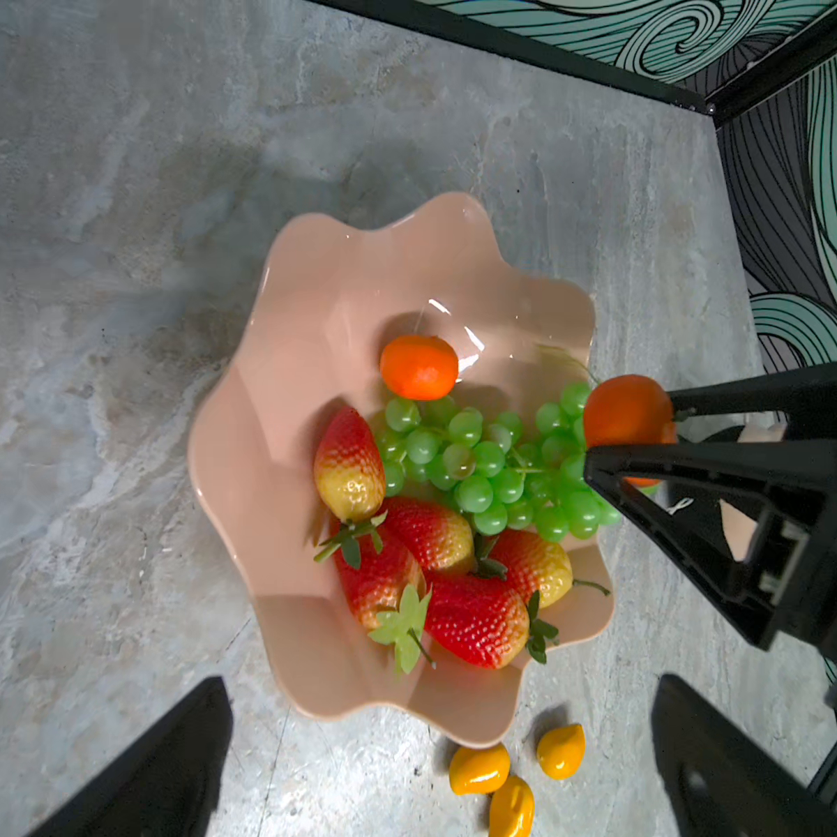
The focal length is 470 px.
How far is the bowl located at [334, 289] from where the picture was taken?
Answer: 23.4 cm
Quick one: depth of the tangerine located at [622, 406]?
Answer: 18.4 cm
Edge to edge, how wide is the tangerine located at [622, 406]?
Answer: 3.3 cm
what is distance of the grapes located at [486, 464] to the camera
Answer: 25.1 cm
